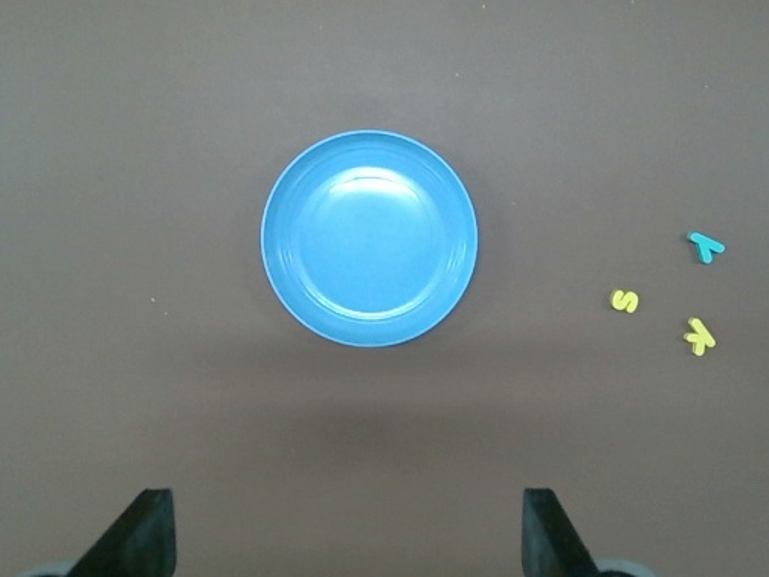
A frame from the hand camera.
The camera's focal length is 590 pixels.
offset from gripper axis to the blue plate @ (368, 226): left 0.008 m / up 0.076 m
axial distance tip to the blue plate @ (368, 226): 0.398 m
